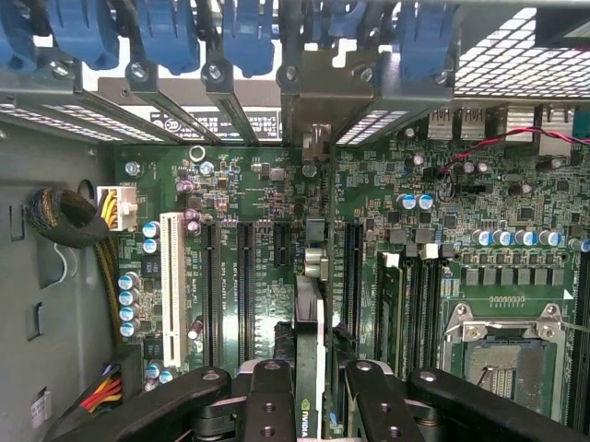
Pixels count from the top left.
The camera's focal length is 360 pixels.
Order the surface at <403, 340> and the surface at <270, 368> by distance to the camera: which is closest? The surface at <270, 368>
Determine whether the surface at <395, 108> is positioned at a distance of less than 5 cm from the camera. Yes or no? No
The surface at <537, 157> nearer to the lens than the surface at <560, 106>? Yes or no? No
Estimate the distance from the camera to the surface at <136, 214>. 20.5 cm
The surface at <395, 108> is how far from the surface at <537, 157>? 14.8 cm
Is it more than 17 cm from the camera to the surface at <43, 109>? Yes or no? No
